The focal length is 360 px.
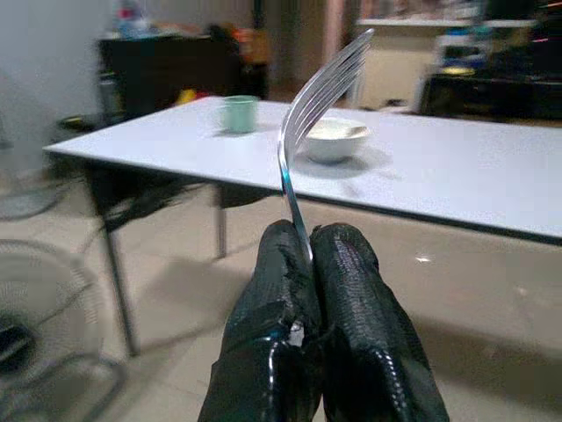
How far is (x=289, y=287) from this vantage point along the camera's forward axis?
0.067m

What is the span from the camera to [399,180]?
573 mm

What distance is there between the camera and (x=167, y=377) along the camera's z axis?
36.47 inches

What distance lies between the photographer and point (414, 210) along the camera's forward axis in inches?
19.00

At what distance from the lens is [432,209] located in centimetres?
48.6

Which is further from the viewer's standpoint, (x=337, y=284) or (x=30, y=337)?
(x=30, y=337)

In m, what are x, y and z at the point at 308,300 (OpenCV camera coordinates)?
(0.005, 0.017, 0.067)

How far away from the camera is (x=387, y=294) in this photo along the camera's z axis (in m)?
0.070

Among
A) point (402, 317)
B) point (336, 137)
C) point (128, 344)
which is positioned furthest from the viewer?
point (128, 344)

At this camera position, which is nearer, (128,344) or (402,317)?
(402,317)

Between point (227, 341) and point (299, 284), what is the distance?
0.055 feet

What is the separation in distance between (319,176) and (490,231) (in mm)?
254

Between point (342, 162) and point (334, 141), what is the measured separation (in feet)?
0.203

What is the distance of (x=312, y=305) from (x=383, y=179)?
53.8cm

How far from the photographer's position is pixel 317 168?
612 mm

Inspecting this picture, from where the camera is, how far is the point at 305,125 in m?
0.126

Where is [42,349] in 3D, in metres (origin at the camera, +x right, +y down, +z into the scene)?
(-0.568, 0.336, 0.861)

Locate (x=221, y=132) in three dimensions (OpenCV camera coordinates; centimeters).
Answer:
(-13.2, -17.2, 81.1)

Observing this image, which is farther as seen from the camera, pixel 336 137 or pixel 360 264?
pixel 336 137

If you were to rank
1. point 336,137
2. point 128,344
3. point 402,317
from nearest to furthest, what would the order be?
point 402,317 < point 336,137 < point 128,344

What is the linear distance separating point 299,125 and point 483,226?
1.391 feet

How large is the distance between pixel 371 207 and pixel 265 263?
1.452 ft

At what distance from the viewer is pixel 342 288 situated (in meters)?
0.069
